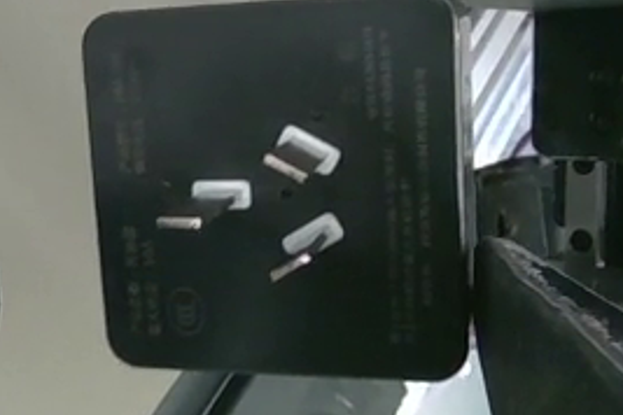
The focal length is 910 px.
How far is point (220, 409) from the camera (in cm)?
50.5
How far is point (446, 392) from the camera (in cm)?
65.2
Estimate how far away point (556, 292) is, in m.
0.12
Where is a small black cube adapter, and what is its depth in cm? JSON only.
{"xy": [276, 138], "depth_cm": 14.0}
